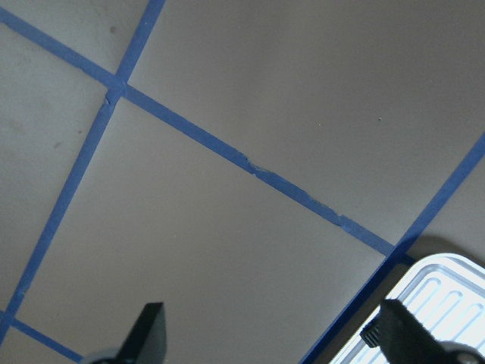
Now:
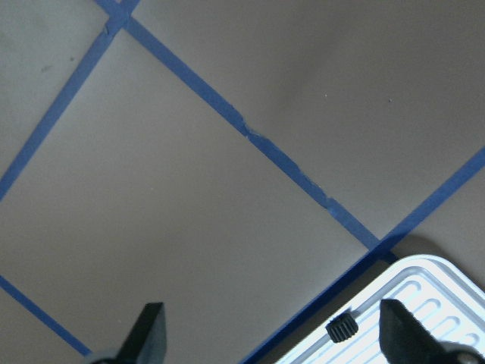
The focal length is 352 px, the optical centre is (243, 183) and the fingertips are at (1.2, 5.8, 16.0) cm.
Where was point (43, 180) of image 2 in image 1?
[73, 245]
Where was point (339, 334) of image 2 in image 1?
[373, 339]
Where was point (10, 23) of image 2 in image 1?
[18, 110]
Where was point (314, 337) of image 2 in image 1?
[351, 344]
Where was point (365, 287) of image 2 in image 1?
[390, 291]
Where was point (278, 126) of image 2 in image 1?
[281, 160]
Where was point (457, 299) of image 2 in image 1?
[477, 288]
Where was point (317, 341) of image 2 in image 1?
[354, 347]
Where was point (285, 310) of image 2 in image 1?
[319, 323]
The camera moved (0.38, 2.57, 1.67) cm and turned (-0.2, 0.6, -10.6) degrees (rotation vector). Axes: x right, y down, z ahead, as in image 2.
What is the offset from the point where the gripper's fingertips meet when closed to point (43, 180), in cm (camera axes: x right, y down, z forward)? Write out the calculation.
Same point in image 1: (73, 245)
Lens distortion: small
Without the rotation = (73, 245) rotated by (0.2, -0.6, 10.6) degrees = (60, 211)
Shift in y = 211 - 180 = 31 px
Pixels from centre = 211 - 183 = 28 px
Depth = (focal length * move down - pixels from centre * move ahead) / shift = (352 * 2.57 - 28 * 1.67) / 31 = (904.64 - 46.76) / 31 = 857.88 / 31 = 27.7 cm
Right of the camera = (x - centre x) * depth / focal length = (43 - 243) * 27.7 / 352 = -15.7 cm
Down from the camera = (y - centre y) * depth / focal length = (180 - 183) * 27.7 / 352 = -0.2 cm
Offset = (right, down, depth) - fingertips = (-15.7, -0.2, 27.7) - (1.2, 5.8, 16.0) = (-16.9, -6.0, 11.7) cm
If I closed now, would that point be between the fingertips? no
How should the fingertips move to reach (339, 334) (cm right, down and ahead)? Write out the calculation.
Same point in image 1: (373, 339)
Lens distortion: small
Without the rotation = (373, 339) rotated by (0.2, -0.6, 10.6) degrees = (338, 358)
Shift in y = 358 - 334 = 24 px
Pixels from centre = 358 - 183 = 175 px
Depth = (focal length * move down - pixels from centre * move ahead) / shift = (352 * 2.57 - 175 * 1.67) / 24 = (904.64 - 292.25) / 24 = 612.39 / 24 = 25.5 cm
Right of the camera = (x - centre x) * depth / focal length = (339 - 243) * 25.5 / 352 = 7.0 cm
Down from the camera = (y - centre y) * depth / focal length = (334 - 183) * 25.5 / 352 = 10.9 cm
Offset = (right, down, depth) - fingertips = (7.0, 10.9, 25.5) - (1.2, 5.8, 16.0) = (5.8, 5.1, 9.5) cm
If I closed now, would that point be between the fingertips? no
